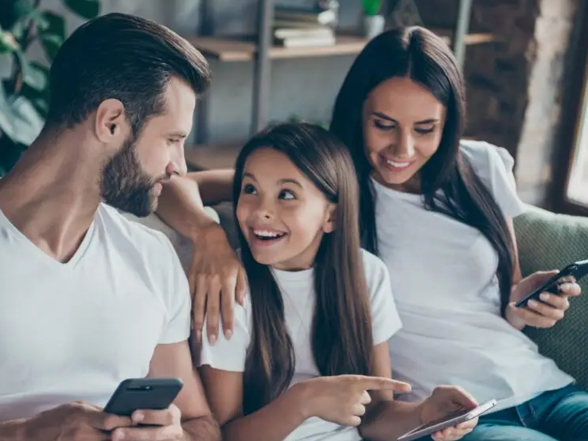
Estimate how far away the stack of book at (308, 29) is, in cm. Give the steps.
Edge pixels: (273, 26), (334, 29)
Actual size ≈ 21.8 cm
Apparent size = √((334 − 273)² + (29 − 26)²) = 61 px
Focal length ≈ 930 px
Distance = focal length × actual size ÷ apparent size = 930 × 21.8 ÷ 61 = 332.4 cm
